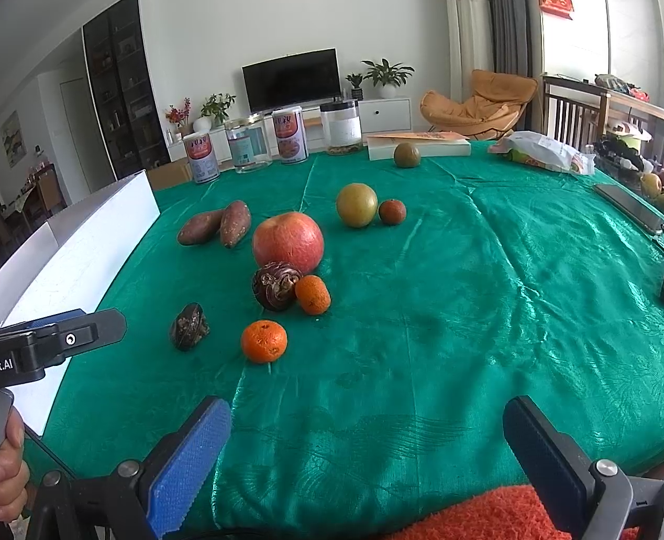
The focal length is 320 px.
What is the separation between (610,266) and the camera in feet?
0.82

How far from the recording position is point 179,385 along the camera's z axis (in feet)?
0.74

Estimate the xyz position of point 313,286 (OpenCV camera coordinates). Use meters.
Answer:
(-0.015, 0.013, 0.256)

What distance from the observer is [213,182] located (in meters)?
0.68

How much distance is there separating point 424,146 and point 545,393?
53.4 cm

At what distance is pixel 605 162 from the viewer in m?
0.61

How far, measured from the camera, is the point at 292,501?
14.4cm

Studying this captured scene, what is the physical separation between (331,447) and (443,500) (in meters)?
0.07

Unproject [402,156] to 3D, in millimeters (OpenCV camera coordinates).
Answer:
(120, -202, 535)

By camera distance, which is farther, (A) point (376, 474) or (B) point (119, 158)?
(B) point (119, 158)

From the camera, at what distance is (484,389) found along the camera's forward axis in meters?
0.18

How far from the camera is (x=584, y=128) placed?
58.02 inches

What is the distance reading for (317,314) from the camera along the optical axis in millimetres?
260

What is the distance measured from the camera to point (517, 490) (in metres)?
0.11

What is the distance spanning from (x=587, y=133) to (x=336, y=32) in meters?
2.24

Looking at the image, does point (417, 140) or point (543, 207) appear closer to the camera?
point (543, 207)

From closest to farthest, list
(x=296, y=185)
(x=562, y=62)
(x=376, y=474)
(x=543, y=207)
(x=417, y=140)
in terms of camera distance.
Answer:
(x=376, y=474)
(x=543, y=207)
(x=296, y=185)
(x=417, y=140)
(x=562, y=62)

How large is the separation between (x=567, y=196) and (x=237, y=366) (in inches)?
19.91

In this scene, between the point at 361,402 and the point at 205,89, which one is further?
the point at 205,89

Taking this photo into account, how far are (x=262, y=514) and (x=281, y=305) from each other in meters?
0.17

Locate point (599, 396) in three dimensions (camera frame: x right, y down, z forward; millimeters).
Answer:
(179, 81, 149)

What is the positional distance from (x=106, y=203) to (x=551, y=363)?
0.57 metres

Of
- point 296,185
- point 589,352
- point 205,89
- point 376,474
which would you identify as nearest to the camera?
point 376,474
